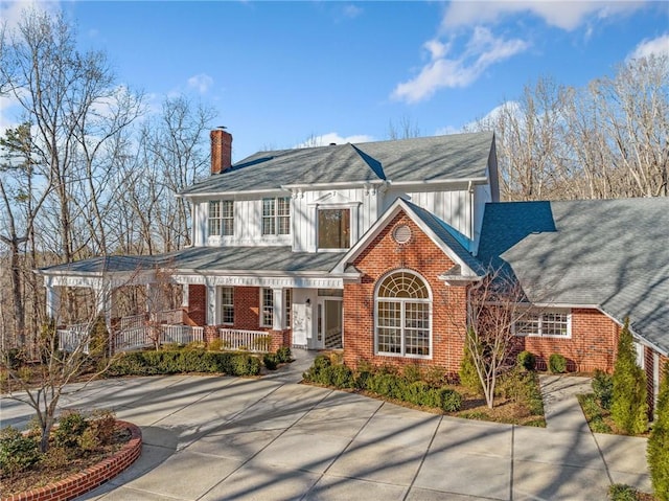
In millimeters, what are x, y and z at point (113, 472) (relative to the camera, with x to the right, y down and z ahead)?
(-3957, 3966, 7766)

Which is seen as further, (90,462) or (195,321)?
(195,321)

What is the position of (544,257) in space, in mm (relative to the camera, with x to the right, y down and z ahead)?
(7857, 274, 16266)

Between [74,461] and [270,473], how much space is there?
3.49 meters

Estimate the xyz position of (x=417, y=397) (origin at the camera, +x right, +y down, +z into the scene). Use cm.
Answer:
(220, 391, 1151)

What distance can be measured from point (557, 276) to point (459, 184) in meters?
4.85

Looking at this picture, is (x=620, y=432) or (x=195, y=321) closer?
(x=620, y=432)

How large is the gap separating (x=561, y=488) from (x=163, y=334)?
51.4 feet

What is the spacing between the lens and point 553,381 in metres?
13.8

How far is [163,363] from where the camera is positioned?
1512 cm

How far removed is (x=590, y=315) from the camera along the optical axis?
567 inches

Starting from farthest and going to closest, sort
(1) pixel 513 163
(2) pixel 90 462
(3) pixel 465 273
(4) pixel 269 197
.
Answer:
(1) pixel 513 163, (4) pixel 269 197, (3) pixel 465 273, (2) pixel 90 462

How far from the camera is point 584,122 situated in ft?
119

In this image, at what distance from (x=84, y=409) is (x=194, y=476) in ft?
18.6

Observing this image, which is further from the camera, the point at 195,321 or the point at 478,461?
the point at 195,321

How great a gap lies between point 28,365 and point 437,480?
16.3m

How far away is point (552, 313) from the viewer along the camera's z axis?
14.9m

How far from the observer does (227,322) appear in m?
20.0

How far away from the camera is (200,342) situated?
1844 cm

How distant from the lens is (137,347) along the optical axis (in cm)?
1797

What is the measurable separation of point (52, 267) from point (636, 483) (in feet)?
66.8

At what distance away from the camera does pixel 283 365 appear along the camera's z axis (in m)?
15.9

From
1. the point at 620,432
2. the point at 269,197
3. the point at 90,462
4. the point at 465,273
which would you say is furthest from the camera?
the point at 269,197
